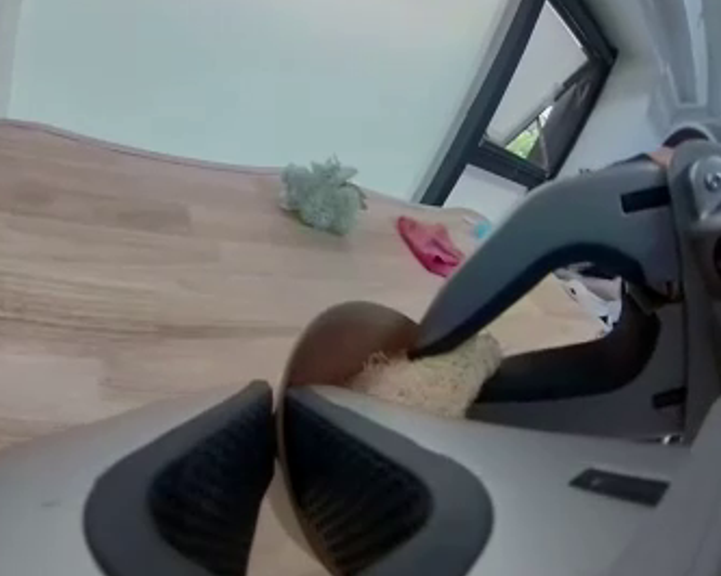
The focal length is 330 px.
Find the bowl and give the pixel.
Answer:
[345, 341]

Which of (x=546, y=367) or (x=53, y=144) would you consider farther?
(x=53, y=144)

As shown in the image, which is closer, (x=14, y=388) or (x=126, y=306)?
(x=14, y=388)

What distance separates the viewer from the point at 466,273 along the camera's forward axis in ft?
0.394

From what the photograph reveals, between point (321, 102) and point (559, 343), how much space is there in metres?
0.875

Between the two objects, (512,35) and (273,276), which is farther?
(512,35)

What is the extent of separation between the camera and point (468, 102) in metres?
1.171

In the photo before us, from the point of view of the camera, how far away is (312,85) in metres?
0.839

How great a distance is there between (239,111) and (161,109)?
0.734 feet

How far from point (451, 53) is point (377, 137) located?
16.43 inches

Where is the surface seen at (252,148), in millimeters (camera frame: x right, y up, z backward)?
(-319, 422, -885)

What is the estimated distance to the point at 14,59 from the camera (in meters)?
0.365

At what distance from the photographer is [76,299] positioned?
0.703ft

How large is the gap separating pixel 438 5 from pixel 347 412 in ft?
4.053

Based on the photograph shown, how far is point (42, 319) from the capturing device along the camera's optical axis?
0.184 meters

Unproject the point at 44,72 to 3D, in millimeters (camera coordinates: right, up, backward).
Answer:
(-752, 501, -433)

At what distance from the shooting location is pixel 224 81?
27.52 inches

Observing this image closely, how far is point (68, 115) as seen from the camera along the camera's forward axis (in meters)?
0.538
